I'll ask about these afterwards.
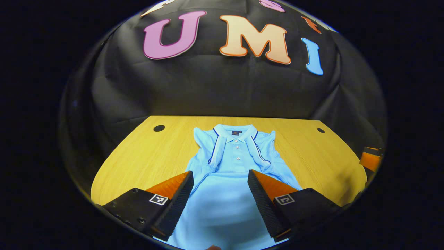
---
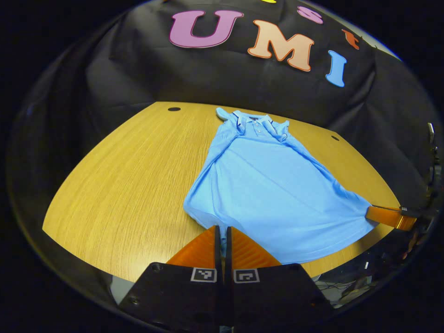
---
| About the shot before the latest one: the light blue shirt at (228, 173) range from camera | 9.1 inches |
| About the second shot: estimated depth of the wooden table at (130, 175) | 9.2 inches |
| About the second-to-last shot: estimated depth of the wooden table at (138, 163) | 9.4 inches |
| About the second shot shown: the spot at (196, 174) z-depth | 10.3 inches |
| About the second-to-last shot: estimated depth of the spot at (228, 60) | 14.5 inches |
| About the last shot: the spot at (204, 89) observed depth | 23.3 inches |
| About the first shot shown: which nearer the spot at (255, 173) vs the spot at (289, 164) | The spot at (255, 173) |
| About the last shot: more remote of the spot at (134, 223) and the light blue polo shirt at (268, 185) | The light blue polo shirt at (268, 185) |
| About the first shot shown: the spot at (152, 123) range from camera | 17.9 inches |
